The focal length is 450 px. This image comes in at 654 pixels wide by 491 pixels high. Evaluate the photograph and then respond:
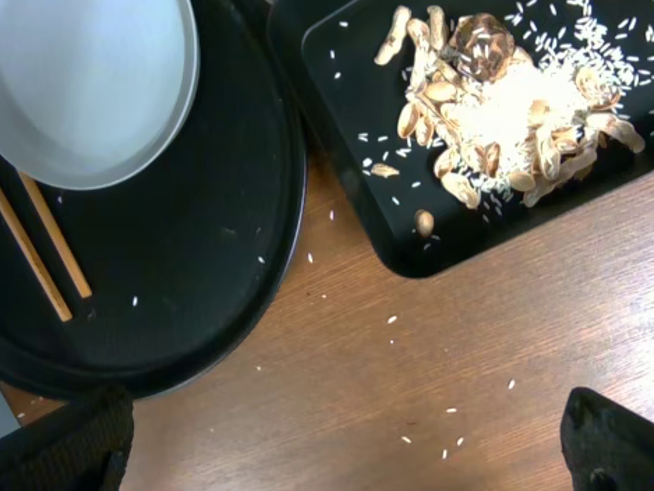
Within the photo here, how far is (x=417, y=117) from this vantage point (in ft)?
0.945

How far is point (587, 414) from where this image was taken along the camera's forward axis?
3.27 inches

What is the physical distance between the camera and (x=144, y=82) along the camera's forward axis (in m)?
0.327

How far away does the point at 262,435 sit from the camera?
35.0 centimetres

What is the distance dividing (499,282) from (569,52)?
0.149 metres

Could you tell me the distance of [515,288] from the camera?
0.296m

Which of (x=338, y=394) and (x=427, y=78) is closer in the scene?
(x=427, y=78)

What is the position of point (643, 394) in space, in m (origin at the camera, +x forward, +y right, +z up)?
(0.287, 0.208, -0.098)

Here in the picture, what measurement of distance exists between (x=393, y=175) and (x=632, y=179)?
5.57 inches

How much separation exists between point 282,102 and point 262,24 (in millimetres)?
52

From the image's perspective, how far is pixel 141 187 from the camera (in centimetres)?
33.8

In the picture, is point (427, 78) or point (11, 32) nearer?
point (427, 78)

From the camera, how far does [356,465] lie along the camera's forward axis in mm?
336

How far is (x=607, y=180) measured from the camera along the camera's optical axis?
265 mm

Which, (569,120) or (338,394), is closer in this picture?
(569,120)

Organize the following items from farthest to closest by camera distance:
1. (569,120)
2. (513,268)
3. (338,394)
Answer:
(338,394), (513,268), (569,120)

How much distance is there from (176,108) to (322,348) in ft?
0.654

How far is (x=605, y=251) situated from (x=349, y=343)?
18.1cm

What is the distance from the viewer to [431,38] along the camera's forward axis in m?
0.279

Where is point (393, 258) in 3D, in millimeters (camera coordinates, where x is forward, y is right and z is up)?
(297, 44, -9)

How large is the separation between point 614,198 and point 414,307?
14.4cm

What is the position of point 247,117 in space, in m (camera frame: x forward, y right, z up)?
(0.313, -0.054, 0.088)

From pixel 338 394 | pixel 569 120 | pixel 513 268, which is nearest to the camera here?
pixel 569 120
